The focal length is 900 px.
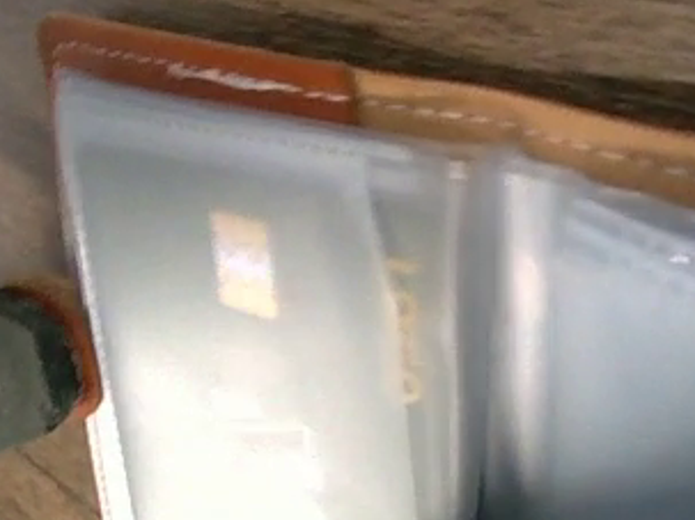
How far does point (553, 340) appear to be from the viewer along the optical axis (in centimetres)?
7.8

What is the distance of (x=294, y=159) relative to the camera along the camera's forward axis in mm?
93

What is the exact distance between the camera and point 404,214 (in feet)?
0.279

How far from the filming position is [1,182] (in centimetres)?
15.7

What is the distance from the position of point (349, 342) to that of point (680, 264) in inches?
1.56

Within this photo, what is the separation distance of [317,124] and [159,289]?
0.039 metres

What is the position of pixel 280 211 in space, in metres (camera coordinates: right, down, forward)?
(-0.007, -0.005, 0.097)

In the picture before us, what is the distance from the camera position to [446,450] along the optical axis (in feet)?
0.298

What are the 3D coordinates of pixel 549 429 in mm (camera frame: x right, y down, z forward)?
(19, 16, 81)

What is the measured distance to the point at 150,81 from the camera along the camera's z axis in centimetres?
10.8

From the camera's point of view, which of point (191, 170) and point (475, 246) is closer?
point (475, 246)

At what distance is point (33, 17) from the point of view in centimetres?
13.3

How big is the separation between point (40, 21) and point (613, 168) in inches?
3.70

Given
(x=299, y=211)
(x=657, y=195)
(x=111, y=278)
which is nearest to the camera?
(x=657, y=195)

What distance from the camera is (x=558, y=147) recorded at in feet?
0.239

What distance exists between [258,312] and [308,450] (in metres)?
0.017

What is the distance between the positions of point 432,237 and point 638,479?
0.029m

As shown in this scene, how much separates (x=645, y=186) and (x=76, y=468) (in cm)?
13.5

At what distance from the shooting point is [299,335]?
101 millimetres

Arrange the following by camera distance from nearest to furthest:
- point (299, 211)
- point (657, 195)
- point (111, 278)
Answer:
point (657, 195)
point (299, 211)
point (111, 278)

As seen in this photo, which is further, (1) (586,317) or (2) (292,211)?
(2) (292,211)

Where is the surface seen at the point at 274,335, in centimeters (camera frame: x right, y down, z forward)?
(-0.8, 0.9, 10.5)
